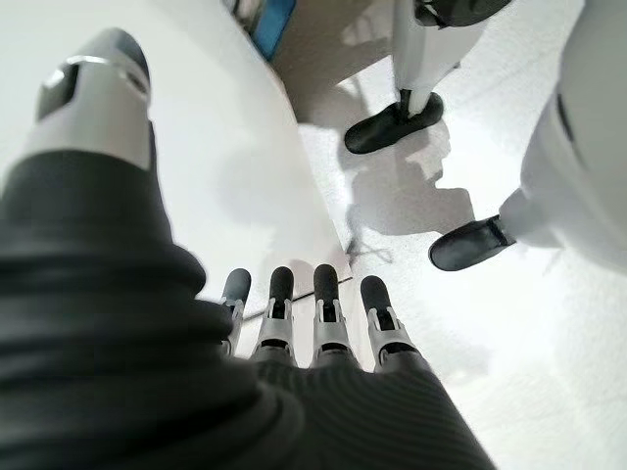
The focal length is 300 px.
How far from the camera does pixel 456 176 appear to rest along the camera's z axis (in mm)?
546

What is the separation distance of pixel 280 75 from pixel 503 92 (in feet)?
1.392

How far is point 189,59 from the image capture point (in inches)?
10.16

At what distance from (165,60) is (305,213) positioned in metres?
0.249

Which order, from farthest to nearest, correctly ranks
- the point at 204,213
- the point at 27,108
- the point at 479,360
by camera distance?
the point at 479,360 → the point at 204,213 → the point at 27,108

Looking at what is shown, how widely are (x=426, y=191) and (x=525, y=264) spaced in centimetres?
18.5

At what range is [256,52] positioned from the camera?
0.480 metres

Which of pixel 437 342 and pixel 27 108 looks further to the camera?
pixel 437 342

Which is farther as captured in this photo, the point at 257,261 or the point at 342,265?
the point at 342,265

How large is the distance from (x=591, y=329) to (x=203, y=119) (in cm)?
59.4

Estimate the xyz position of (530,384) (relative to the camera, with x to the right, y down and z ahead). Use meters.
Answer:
(0.350, 0.247, 0.468)

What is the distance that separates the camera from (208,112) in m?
0.253

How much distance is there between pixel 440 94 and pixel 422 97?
0.103 metres

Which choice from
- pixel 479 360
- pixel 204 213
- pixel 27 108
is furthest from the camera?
pixel 479 360

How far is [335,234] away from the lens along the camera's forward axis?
554 millimetres

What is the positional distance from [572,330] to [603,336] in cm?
3.8

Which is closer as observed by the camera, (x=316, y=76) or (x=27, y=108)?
(x=27, y=108)

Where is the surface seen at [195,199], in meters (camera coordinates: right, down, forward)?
(-0.061, -0.012, 0.192)

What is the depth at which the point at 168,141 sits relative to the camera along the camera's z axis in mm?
189

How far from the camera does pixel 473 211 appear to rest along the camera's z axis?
53.1cm

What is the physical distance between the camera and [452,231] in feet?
1.764

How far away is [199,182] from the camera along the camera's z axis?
20.2 cm

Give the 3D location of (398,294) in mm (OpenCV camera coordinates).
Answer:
(184, 135, 546)
